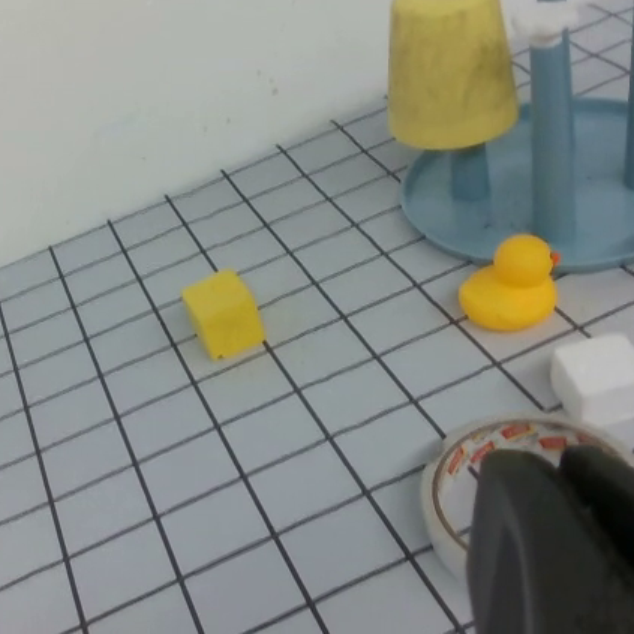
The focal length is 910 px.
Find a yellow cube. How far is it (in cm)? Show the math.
Location: (219, 303)
Edge pixels: (207, 278), (241, 351)
Size in pixels = √((241 - 207)² + (351 - 278)²) = 81 px
Actual size ≈ 4.8 cm
Distance from the camera = focal length × actual size / size in pixels = 910 × 4.8 / 81 = 53.9 cm
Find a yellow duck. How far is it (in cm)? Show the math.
Location: (510, 296)
Edge pixels: (482, 326), (551, 251)
Size in pixels = √((551 - 482)² + (326 - 251)²) = 102 px
Actual size ≈ 5.3 cm
Distance from the camera = focal length × actual size / size in pixels = 910 × 5.3 / 102 = 47.3 cm
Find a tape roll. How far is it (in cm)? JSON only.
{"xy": [450, 480], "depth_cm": 42.5}
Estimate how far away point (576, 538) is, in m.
0.09
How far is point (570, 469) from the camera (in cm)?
10.6
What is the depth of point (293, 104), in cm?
72.1
